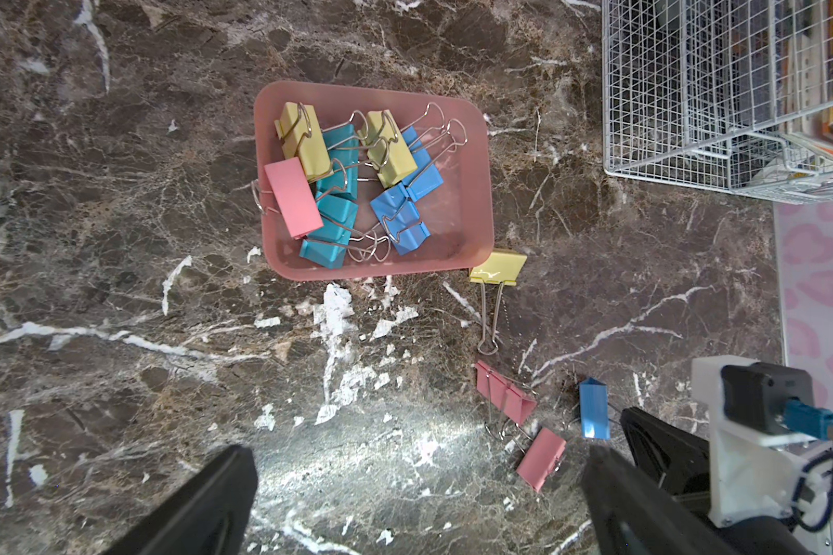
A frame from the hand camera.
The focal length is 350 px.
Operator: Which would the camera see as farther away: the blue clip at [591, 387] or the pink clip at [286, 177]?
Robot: The blue clip lies farther out.
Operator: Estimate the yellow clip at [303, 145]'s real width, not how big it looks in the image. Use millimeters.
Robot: 29 millimeters or so.
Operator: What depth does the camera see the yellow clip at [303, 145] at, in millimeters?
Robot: It's 254 millimeters away.
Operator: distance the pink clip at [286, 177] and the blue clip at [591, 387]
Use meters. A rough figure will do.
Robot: Close to 0.35 meters.
